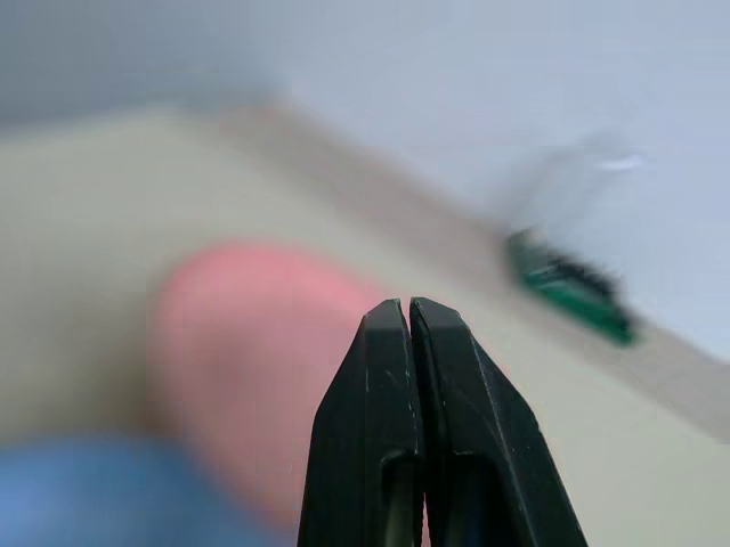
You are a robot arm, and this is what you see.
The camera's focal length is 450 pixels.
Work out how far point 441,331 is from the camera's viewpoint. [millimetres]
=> approx. 77 millimeters
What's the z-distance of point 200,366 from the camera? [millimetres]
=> approx. 213 millimeters
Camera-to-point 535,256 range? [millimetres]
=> approx. 509 millimeters
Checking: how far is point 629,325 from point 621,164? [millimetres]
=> approx. 181 millimeters
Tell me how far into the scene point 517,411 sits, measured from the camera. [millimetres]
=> approx. 65 millimeters
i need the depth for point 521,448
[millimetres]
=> approx. 60 millimeters
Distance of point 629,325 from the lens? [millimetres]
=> approx. 491 millimeters
